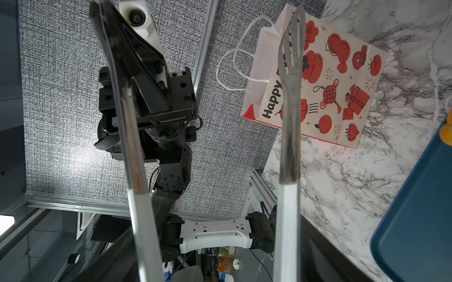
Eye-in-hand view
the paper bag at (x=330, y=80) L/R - right
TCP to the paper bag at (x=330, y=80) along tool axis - 27.6 centimeters
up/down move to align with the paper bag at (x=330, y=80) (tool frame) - 3.9 centimeters up
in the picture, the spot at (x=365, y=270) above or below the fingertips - below
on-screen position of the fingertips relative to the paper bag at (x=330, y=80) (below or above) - below
